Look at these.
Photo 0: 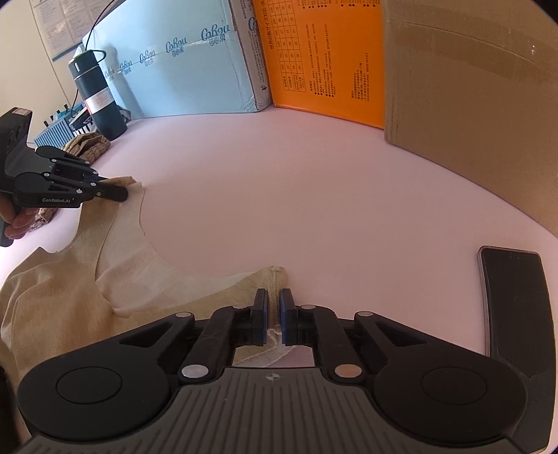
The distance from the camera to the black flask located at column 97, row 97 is 41.5 cm.
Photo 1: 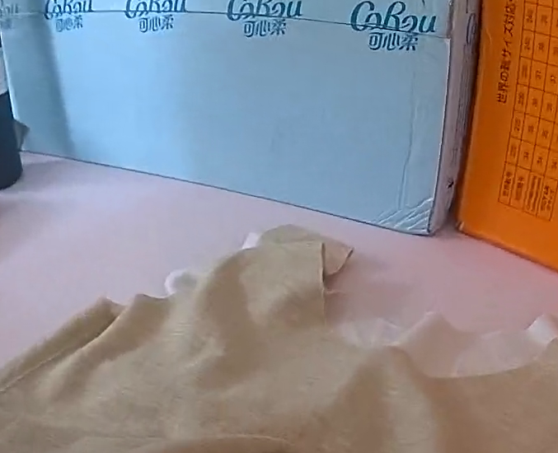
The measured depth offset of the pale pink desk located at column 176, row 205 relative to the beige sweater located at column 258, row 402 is 20.1 cm.
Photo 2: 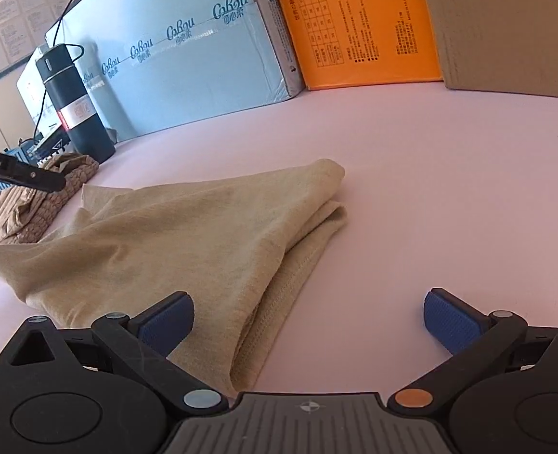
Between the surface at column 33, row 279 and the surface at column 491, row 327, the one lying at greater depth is the surface at column 33, row 279.
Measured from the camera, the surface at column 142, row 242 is 25.1 cm away.
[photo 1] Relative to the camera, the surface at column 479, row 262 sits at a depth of 40.3 cm.
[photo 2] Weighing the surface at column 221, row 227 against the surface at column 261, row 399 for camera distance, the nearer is the surface at column 261, row 399.
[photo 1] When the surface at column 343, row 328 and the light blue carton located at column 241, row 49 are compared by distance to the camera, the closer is the surface at column 343, row 328.
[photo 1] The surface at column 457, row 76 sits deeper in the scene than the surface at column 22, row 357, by 10.4 cm.
